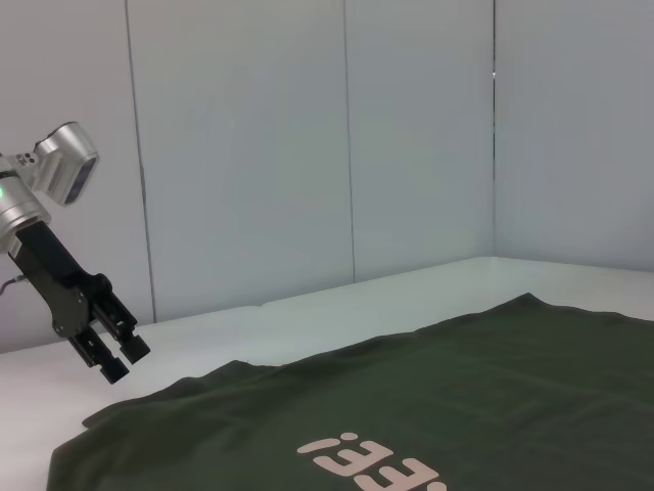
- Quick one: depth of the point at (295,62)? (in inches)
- 40.9 inches
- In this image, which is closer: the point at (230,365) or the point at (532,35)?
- The point at (230,365)
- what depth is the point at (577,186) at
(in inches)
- 46.6 inches
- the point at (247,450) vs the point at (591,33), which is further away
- The point at (591,33)
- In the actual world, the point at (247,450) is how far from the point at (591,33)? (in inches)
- 39.5 inches
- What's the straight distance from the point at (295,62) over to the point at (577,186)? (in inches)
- 22.8 inches
